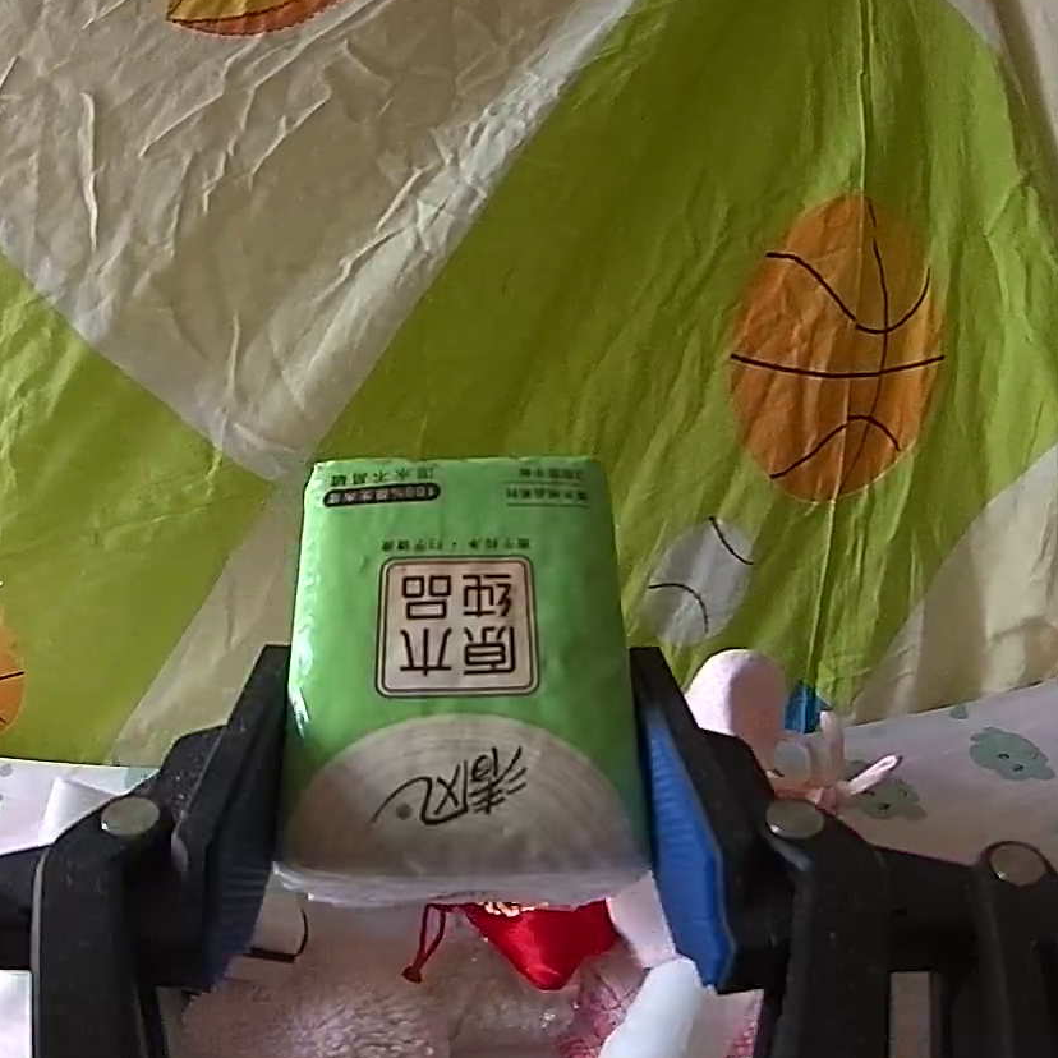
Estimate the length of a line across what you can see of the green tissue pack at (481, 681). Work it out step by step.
Physical span: about 4.6 cm
Endpoints: (290, 681), (629, 681)
Span in pixels = 629 - 290 = 339 px
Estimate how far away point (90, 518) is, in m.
0.384
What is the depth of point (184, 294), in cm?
36.7
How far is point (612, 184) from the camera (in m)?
0.377
